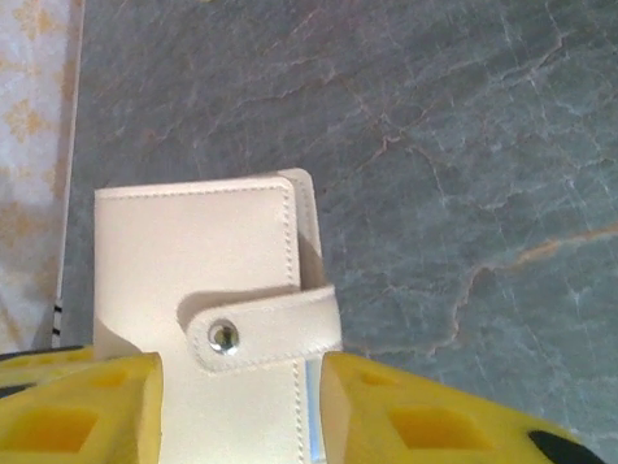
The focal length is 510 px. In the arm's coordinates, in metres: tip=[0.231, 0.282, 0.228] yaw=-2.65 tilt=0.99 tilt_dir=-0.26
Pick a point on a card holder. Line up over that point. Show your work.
Card holder: at (197, 255)
Going straight down, the gripper lands at: (583, 307)
Error right in the image ≈ -0.065 m
Error up in the image ≈ 0.023 m
Image right, in the arm's axes = (cos(yaw), sin(yaw)) = (cos(-2.65), sin(-2.65)) = (-0.882, -0.472)
Image up, in the arm's axes = (-sin(yaw), cos(yaw)) = (0.472, -0.882)
Move = error right × image right + error up × image up = -0.065 × (-0.882, -0.472) + 0.023 × (0.472, -0.882) = (0.068, 0.010) m
New position = tip + move = (0.231, 0.282) + (0.068, 0.010) = (0.299, 0.292) m
Distance to move = √(0.068² + 0.010²) = 0.069 m
Lined up before the move (within 0.02 m)? 0.069 ≥ 0.02, so no
